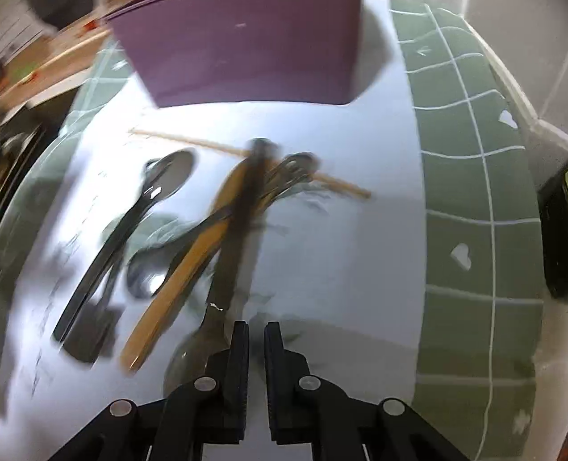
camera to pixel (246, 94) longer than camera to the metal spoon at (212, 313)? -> Yep.
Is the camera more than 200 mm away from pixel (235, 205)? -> Nope.
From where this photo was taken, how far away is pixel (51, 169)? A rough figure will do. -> About 20 cm.
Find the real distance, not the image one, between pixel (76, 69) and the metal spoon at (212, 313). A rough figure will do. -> About 51 cm.
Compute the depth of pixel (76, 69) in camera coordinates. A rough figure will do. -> About 33 cm.
